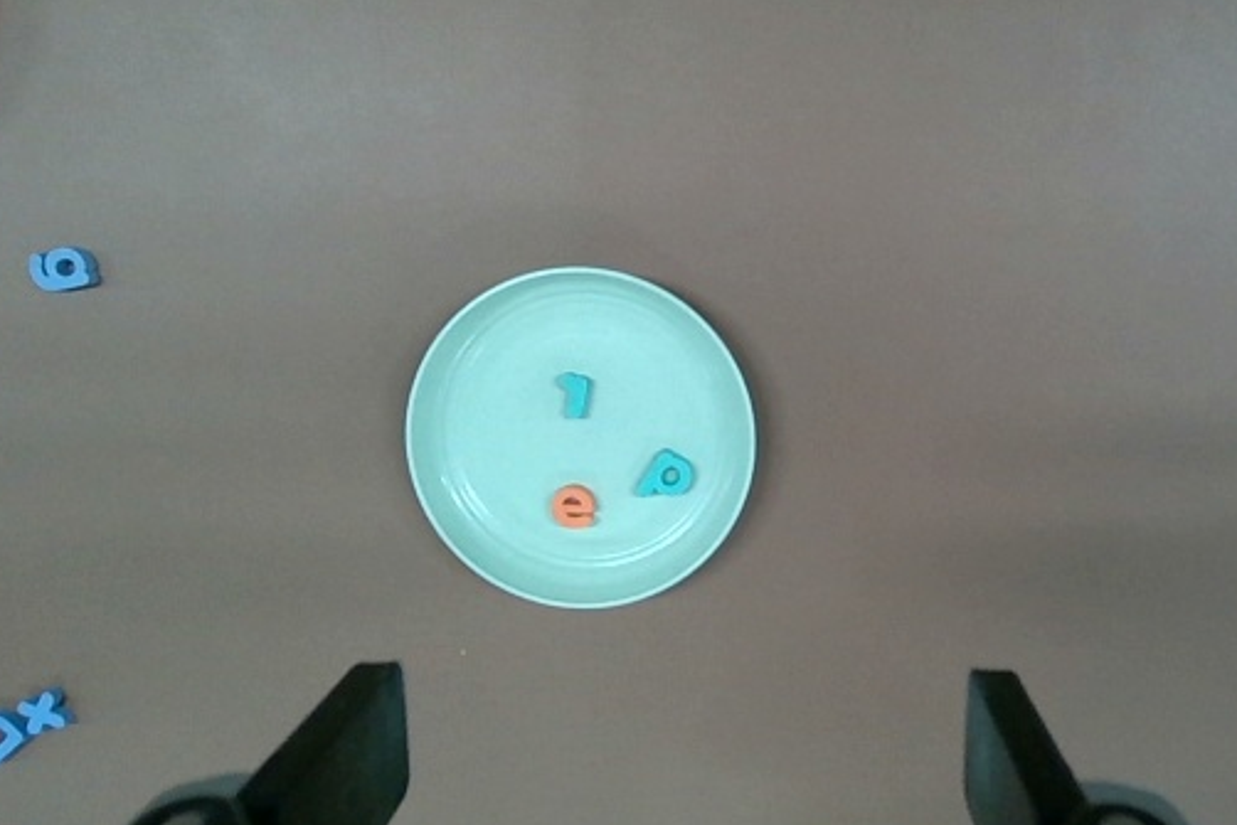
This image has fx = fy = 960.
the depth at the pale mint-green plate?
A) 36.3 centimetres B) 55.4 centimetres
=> B
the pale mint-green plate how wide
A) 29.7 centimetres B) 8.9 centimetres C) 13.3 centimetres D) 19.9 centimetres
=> D
